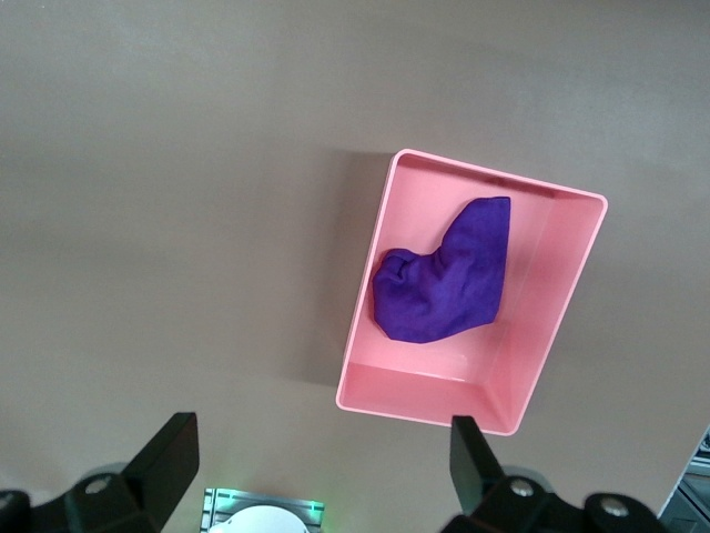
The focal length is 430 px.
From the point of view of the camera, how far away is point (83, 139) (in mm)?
519

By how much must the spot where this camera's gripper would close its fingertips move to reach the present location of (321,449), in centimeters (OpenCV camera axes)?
(-4.7, 22.7, 51.4)

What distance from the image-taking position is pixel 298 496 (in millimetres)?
707

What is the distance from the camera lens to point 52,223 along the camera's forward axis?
549 mm

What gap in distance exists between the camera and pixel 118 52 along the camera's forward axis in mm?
491

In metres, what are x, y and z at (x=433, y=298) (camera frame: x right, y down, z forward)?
(0.099, 0.039, 0.567)

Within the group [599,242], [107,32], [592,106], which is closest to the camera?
[107,32]

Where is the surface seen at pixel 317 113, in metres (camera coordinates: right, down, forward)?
(-0.049, -0.187, 0.520)

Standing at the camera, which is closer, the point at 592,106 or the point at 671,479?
the point at 592,106

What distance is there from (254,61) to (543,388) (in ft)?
2.00

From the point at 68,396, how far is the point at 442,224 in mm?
600

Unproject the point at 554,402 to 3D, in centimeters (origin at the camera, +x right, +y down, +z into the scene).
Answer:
(30.6, 20.9, 66.5)

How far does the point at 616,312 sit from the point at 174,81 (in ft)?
2.19

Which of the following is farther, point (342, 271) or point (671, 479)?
point (671, 479)

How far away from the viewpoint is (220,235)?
0.56 meters

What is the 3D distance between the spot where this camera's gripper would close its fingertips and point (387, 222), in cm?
42.4

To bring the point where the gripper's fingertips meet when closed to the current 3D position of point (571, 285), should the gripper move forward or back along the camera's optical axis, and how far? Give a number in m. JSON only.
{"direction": "forward", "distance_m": 0.330}

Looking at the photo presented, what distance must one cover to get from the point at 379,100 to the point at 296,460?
0.55 meters

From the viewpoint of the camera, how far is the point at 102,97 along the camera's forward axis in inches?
19.86

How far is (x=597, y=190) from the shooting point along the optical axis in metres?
0.56

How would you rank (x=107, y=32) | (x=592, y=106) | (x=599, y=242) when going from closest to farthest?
(x=107, y=32), (x=592, y=106), (x=599, y=242)

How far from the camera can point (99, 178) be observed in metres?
0.53

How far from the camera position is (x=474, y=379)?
647 millimetres

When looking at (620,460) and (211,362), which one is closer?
(211,362)

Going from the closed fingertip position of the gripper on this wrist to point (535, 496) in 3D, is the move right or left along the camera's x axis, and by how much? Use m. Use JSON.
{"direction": "right", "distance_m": 0.053}

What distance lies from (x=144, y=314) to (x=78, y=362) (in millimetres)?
131

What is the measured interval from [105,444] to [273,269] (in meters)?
0.40
